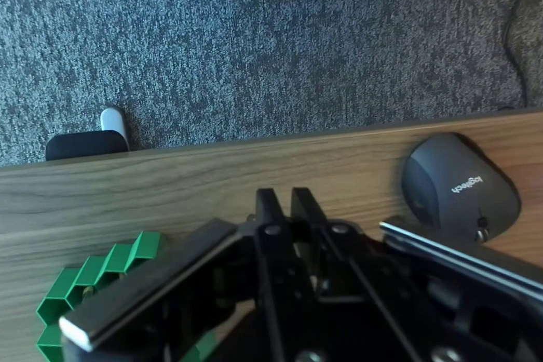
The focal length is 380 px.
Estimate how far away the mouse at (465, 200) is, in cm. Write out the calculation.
Real size ≈ 9.0 cm
Edges: (414, 148), (498, 234)
Apparent size = sqrt((498 - 414)^2 + (234 - 148)^2) = 120 px
Depth = focal length * real size / apparent size = 380 * 9.0 / 120 = 28.5 cm
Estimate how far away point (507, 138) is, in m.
0.296
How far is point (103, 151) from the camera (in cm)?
31.1
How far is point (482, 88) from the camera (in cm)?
101.9
